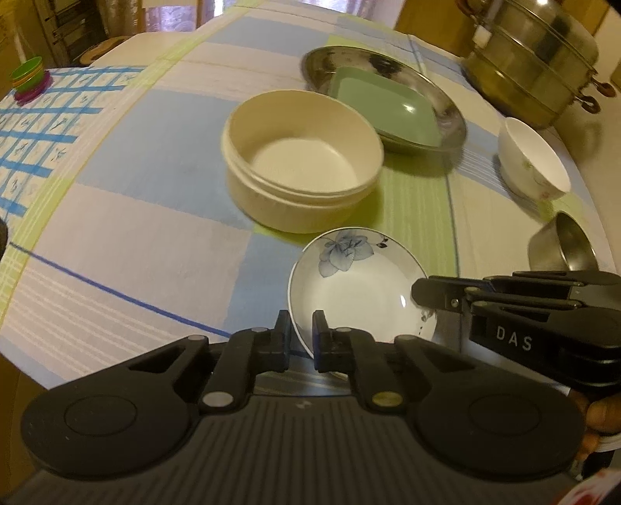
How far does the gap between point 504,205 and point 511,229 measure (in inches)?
1.34

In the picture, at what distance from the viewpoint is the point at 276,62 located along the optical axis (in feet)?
1.09

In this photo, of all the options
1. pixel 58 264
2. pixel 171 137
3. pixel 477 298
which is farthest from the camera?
pixel 171 137

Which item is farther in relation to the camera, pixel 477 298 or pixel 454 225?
pixel 454 225

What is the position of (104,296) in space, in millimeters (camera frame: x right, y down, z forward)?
(-135, 35, 160)

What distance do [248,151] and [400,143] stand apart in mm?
140

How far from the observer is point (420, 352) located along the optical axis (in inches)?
3.23

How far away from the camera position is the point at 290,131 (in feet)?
0.82

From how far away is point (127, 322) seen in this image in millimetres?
157

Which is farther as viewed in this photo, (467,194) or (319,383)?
(467,194)

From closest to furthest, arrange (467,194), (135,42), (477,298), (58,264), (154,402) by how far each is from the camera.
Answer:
1. (154,402)
2. (477,298)
3. (58,264)
4. (467,194)
5. (135,42)

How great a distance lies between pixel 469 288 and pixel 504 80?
1.586ft

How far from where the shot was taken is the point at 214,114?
0.853 ft

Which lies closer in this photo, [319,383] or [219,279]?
[319,383]

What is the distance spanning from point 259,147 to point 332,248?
11.5cm

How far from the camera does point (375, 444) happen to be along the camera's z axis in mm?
45

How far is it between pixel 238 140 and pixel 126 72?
2.965 ft

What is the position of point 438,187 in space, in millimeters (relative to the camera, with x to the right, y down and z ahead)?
(141, -59, 273)

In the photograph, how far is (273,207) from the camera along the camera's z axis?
0.18 metres

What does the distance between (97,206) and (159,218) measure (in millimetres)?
61

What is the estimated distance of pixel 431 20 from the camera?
489 millimetres

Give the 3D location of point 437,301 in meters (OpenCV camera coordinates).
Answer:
(0.088, 0.037, 0.173)

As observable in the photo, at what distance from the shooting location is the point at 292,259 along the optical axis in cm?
20.2
